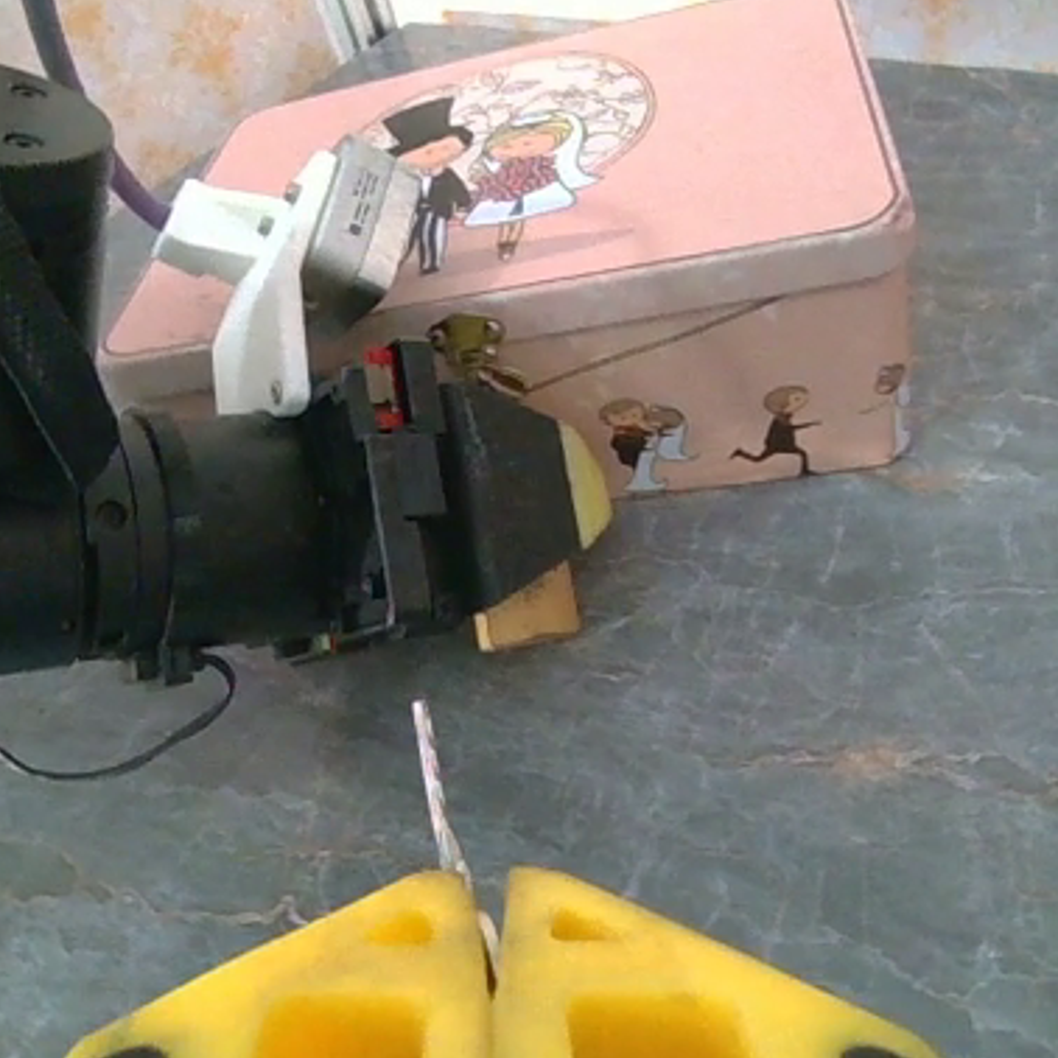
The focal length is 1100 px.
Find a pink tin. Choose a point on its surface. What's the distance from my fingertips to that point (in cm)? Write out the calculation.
Where the fingertips would meet: at (502, 928), depth: about 9.3 cm
Pink tin: at (664, 239), depth: about 29.9 cm
Forward = object depth - fingertip depth = 29.9 - 9.3 = 20.6 cm
Right of the fingertips: about 4.5 cm
Down from the fingertips: about -11.1 cm
Total distance = sqrt(forward^2 + right^2 + down^2) = sqrt(20.6^2 + 4.5^2 + (-11.1)^2) = 23.8 cm
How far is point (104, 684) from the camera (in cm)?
36.0
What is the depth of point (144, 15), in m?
0.699
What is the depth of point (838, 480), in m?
0.336
